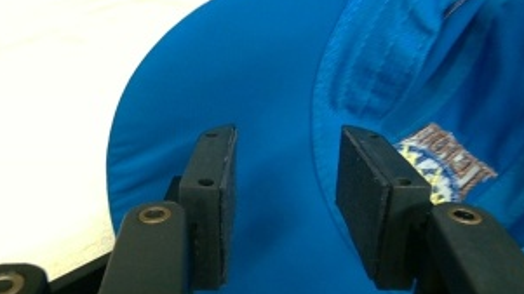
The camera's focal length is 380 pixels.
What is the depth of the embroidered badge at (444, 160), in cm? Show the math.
Physical span ≈ 3.0 cm
Endpoints: (423, 129), (467, 192)
Span in the image = √((467 - 423)² + (192 - 129)²) = 77 px
Depth = focal length × physical span / span in the image = 380 × 3.0 / 77 = 14.8 cm
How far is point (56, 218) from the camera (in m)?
0.129
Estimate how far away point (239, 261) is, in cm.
12.7
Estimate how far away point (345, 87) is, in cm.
15.9
